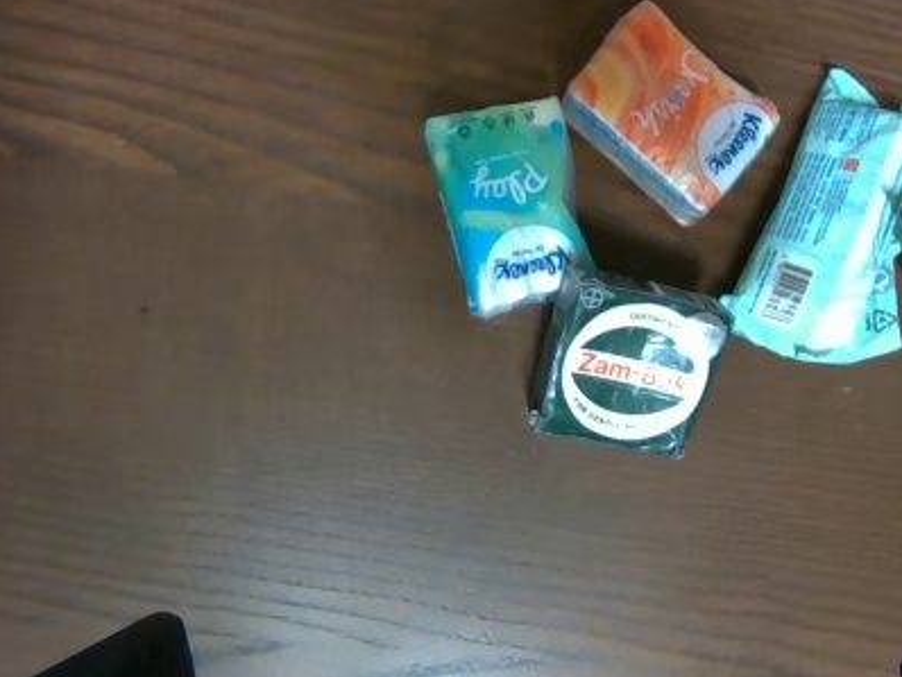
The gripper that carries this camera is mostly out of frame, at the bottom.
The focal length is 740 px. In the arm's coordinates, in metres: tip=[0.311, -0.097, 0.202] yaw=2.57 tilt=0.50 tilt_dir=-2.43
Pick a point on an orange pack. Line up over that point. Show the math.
Orange pack: pixel (658, 105)
Spot straight below the gripper: (463, 488)
Offset right in the image ≈ 0.071 m
Offset up in the image ≈ 0.150 m
Image right, in the arm's axes = (cos(yaw), sin(yaw)) = (cos(2.57), sin(2.57)) = (-0.841, 0.541)
Image up, in the arm's axes = (-sin(yaw), cos(yaw)) = (-0.541, -0.841)
Move = offset right × image right + offset up × image up = 0.071 × (-0.841, 0.541) + 0.150 × (-0.541, -0.841) = (-0.141, -0.088) m
Target = tip + move = (0.311, -0.097) + (-0.141, -0.088) = (0.170, -0.185) m
Length of the move = √((-0.141)² + (-0.088)²) = 0.166 m
Lined up to begin with (within 0.02 m)? 0.166 ≥ 0.02, so no
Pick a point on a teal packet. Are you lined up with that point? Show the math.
Teal packet: pixel (885, 159)
Spot straight below the gripper: (463, 488)
Offset right in the image ≈ 0.164 m
Offset up in the image ≈ 0.134 m
Image right, in the arm's axes = (cos(yaw), sin(yaw)) = (cos(2.57), sin(2.57)) = (-0.841, 0.541)
Image up, in the arm's axes = (-sin(yaw), cos(yaw)) = (-0.541, -0.841)
Move = offset right × image right + offset up × image up = 0.164 × (-0.841, 0.541) + 0.134 × (-0.541, -0.841) = (-0.210, -0.024) m
Target = tip + move = (0.311, -0.097) + (-0.210, -0.024) = (0.101, -0.121) m
Length of the move = √((-0.210)² + (-0.024)²) = 0.211 m
Lined up (within 0.02 m)? 0.211 ≥ 0.02, so no
